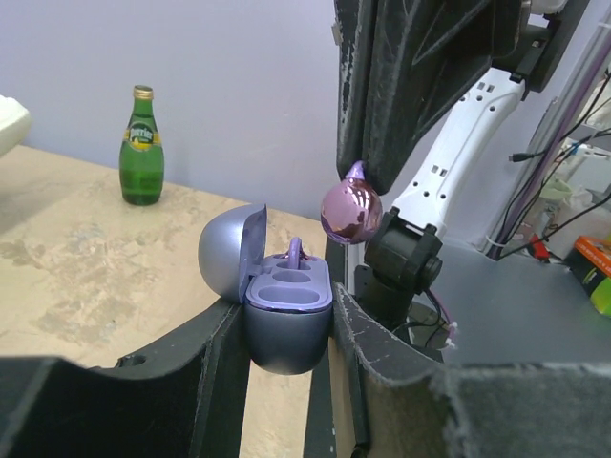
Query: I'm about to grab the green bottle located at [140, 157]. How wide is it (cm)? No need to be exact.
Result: 6cm.
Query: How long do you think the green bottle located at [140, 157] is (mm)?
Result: 189mm.
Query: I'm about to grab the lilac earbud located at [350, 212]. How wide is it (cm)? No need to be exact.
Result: 2cm.
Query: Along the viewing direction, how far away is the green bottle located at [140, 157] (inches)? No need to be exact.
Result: 23in.
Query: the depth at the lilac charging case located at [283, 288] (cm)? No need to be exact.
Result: 12cm.
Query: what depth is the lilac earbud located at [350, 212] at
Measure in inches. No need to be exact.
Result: 4in.
